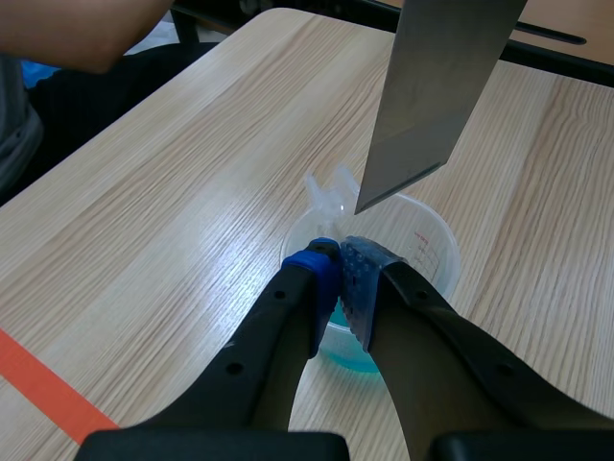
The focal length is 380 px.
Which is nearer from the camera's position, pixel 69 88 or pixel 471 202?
pixel 471 202

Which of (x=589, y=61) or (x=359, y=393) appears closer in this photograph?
(x=359, y=393)

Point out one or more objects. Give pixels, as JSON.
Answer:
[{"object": "beaker", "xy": [422, 235]}]

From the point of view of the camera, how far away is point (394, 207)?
0.754 feet

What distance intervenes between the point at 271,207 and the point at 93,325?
16.5 centimetres

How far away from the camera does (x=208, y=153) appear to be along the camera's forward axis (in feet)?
1.232

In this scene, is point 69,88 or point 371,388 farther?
point 69,88

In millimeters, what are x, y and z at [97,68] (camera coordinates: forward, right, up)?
(501, -286, 228)

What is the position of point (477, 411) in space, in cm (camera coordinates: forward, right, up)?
(6.0, 2.7, -2.8)

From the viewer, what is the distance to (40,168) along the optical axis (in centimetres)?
60.0

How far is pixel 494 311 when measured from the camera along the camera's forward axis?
272mm

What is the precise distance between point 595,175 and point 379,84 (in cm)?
23.6

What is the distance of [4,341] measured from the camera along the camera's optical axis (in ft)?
0.881

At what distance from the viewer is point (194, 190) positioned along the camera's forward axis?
347mm

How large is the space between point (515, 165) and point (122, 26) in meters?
0.523

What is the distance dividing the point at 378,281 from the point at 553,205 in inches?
12.02

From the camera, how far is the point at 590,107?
401mm

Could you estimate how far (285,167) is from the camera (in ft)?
1.183
